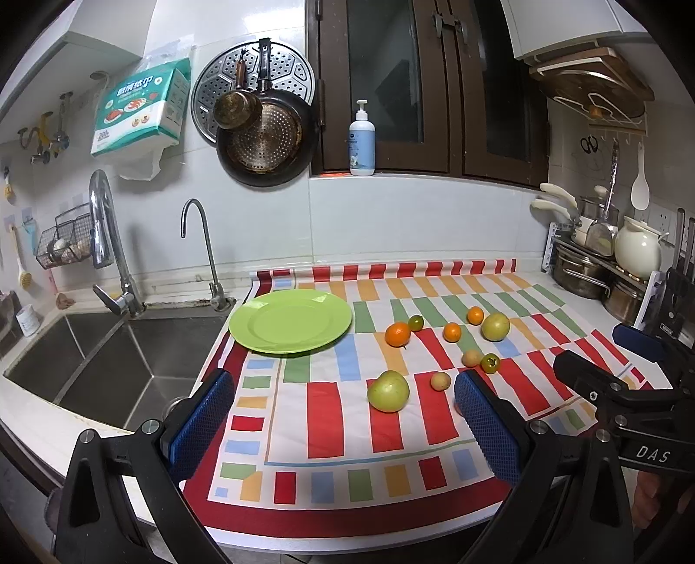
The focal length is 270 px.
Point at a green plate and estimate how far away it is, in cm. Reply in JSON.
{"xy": [283, 322], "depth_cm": 48.1}
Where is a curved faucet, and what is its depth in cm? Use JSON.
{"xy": [218, 300], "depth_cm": 54.3}
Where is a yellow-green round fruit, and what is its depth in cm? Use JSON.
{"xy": [495, 326], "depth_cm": 39.4}
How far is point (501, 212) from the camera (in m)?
0.63
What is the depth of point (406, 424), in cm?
28.2
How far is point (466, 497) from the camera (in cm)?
18.6
